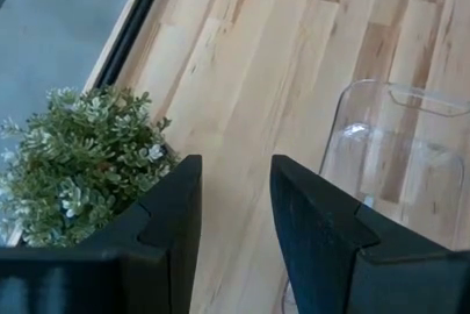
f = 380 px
Distance, please: fingertips to the small potted plant at x=89, y=158.
1. 0.06 m
2. 0.21 m
3. 0.12 m
4. 0.03 m
Answer:
2.
